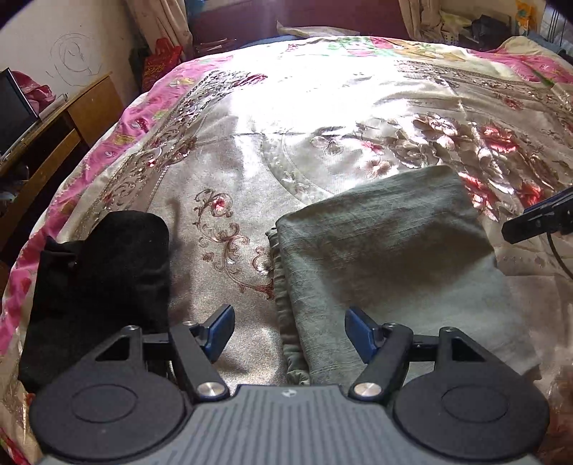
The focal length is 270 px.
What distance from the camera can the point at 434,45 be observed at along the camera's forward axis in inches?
29.68

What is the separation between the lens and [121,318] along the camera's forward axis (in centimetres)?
22.3

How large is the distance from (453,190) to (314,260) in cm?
15.5

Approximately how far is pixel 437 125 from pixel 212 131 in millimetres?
382

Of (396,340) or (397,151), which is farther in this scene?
(397,151)

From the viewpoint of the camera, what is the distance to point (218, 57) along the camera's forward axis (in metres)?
0.92

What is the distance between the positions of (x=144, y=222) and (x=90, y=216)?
0.22 metres

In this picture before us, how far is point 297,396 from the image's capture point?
0.06 metres

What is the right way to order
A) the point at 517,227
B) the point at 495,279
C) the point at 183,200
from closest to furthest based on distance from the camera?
1. the point at 517,227
2. the point at 495,279
3. the point at 183,200

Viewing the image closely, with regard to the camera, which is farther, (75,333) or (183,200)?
(183,200)

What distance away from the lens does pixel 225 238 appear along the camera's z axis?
0.899 ft

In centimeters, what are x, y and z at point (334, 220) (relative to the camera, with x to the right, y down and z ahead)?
(3.8, -2.3, 22.1)

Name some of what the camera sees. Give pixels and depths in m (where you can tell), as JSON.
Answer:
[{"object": "black garment", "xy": [97, 279], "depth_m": 0.237}, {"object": "flowered bedspread", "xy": [287, 125], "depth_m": 0.376}, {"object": "wooden desk", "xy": [47, 136]}, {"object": "grey-green pants", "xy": [387, 258], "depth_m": 0.201}]

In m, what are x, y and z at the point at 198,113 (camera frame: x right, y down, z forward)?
(-0.202, -0.303, 0.521)

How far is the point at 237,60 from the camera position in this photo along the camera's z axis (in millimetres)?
811

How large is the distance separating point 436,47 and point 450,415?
124.3 cm

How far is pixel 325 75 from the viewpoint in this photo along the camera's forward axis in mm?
531

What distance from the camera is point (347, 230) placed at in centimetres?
21.4
